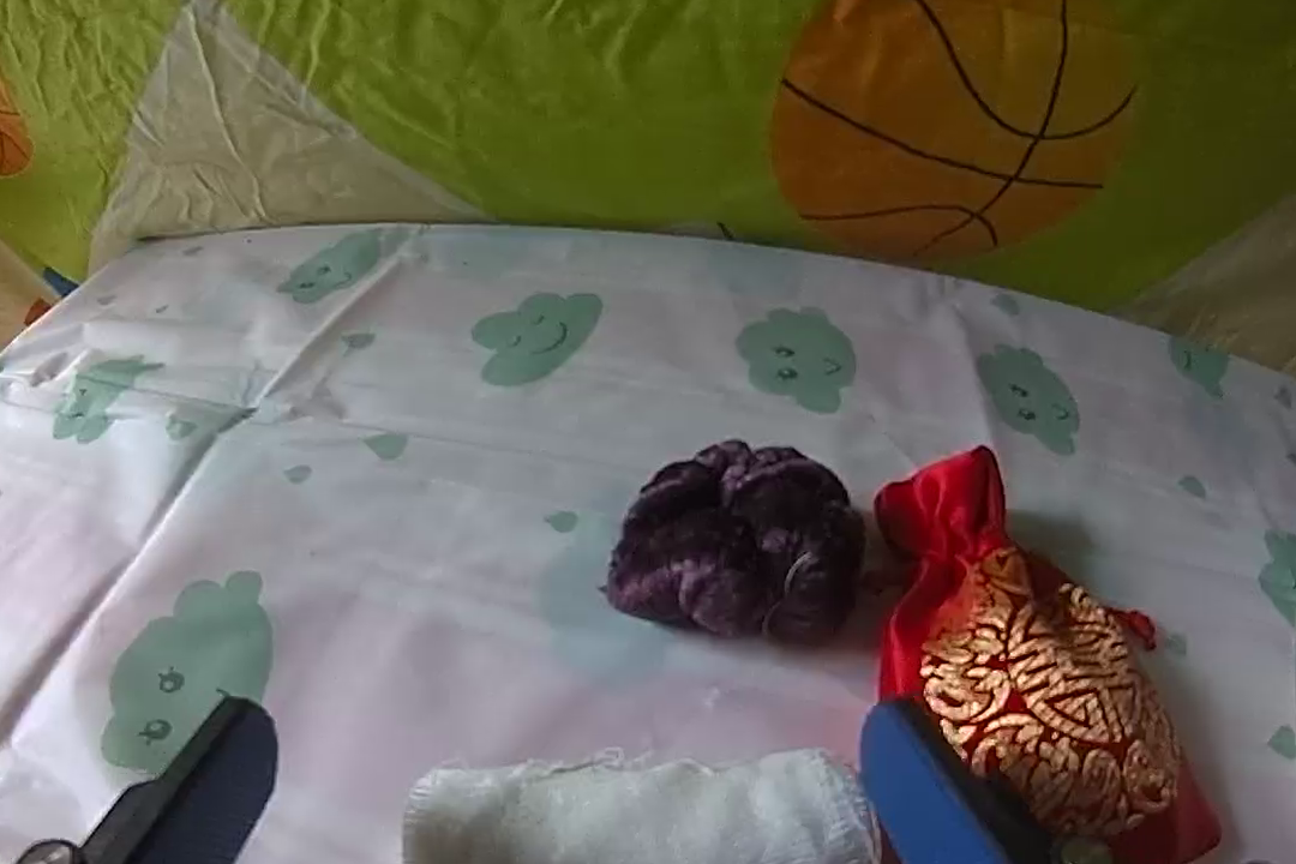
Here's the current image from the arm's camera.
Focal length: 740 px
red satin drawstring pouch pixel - (1033, 700)
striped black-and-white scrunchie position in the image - No striped black-and-white scrunchie in this image
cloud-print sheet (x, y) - (373, 520)
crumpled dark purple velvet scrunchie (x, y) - (739, 556)
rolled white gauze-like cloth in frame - True
